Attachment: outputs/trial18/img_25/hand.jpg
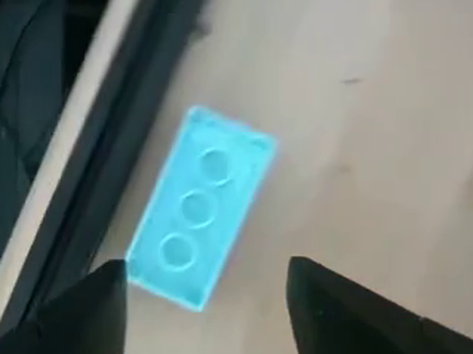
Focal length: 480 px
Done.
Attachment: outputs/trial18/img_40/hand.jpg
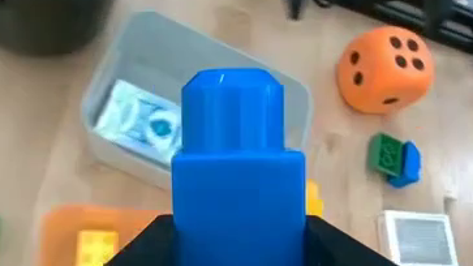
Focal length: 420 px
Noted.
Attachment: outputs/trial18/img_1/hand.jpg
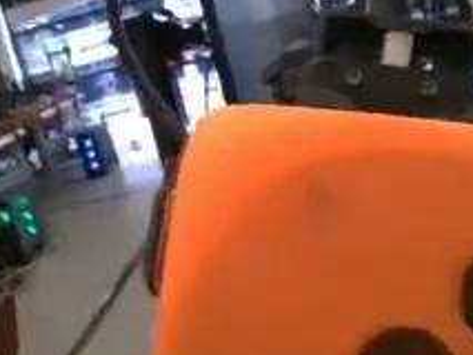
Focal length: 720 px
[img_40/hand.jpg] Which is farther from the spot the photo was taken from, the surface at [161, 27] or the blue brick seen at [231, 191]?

The surface at [161, 27]

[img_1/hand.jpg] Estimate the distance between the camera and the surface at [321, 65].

25.9 centimeters

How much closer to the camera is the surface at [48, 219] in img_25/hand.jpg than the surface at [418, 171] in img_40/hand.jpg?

36.2 centimeters

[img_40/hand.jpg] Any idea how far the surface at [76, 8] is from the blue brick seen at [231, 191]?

29.6 centimeters

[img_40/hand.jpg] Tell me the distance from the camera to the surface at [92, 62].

43.8 centimeters

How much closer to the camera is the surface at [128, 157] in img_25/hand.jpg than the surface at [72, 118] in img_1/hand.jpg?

568.4 centimeters

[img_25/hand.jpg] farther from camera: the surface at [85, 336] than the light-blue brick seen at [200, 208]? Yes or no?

No

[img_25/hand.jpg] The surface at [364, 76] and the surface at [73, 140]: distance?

10.3 centimeters

